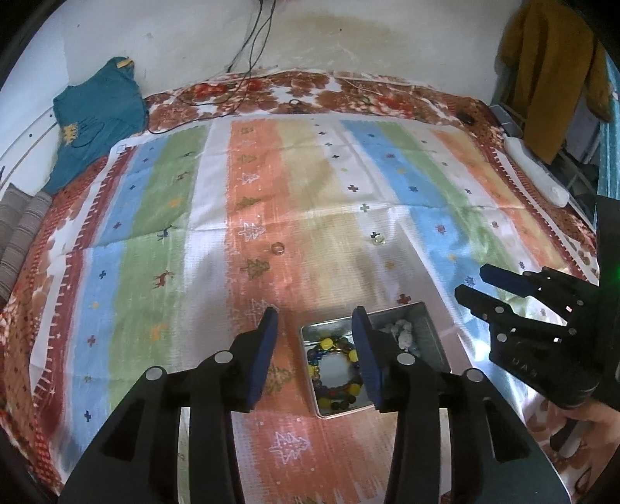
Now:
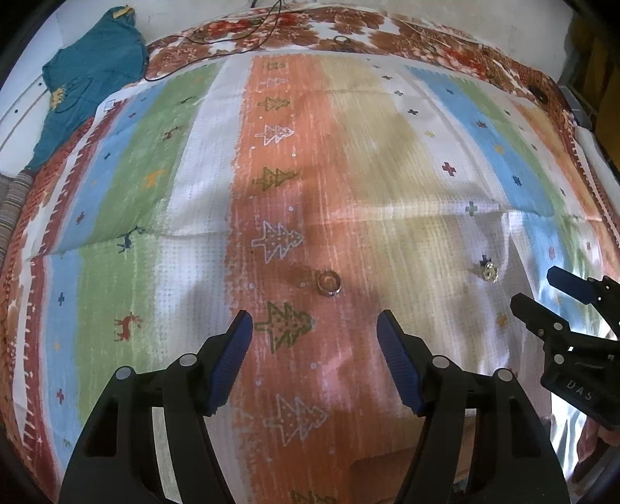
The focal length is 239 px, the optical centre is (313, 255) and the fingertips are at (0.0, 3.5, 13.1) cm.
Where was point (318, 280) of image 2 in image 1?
[273, 248]
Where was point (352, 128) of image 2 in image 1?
[293, 172]
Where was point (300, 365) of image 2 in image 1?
[264, 284]
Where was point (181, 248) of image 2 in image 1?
[199, 235]
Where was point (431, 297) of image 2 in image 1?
[335, 252]
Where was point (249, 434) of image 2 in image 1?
[236, 320]
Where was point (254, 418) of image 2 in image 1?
[239, 311]
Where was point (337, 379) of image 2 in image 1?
[284, 291]
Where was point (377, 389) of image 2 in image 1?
[307, 297]
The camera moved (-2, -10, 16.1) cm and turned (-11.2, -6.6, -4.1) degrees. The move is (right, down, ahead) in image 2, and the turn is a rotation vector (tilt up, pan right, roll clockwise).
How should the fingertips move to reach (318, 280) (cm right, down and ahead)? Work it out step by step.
Match in image 1: (273, 248)
Lens distortion: small
With the camera's turn undone = (273, 248) rotated by (11.2, 6.6, 4.1) degrees = (303, 199)
Shift in y = 199 - 280 = -81 px
Pixels from centre = 199 - 255 = -56 px
Depth = (focal length * move down - pixels from centre * move ahead) / shift = (239 * (-10) - (-56) * 16.1) / (-81) = (-2390 - (-901.6)) / (-81) = -1488.4 / (-81) = 18.4 cm
Right of the camera = (x - centre x) * depth / focal length = (318 - 313) * 18.4 / 239 = 0.4 cm
Down from the camera = (y - centre y) * depth / focal length = (280 - 255) * 18.4 / 239 = 1.9 cm
Offset = (right, down, depth) - fingertips = (0.4, 1.9, 18.4) - (0.0, 3.5, 13.1) = (0.4, -1.6, 5.3) cm
Is that point where the fingertips would close? no
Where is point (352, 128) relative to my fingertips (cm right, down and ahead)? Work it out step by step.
Match in image 1: (293, 172)
Lens distortion: too large to triangulate
Estimated depth ≈ 24.7 cm
Right of the camera ≈ 4.4 cm
Down from the camera ≈ -14.8 cm
Offset = (right, down, depth) - fingertips = (4.4, -14.8, 24.7) - (0.0, 3.5, 13.1) = (4.4, -18.3, 11.6) cm
Is that point where the fingertips would close? no
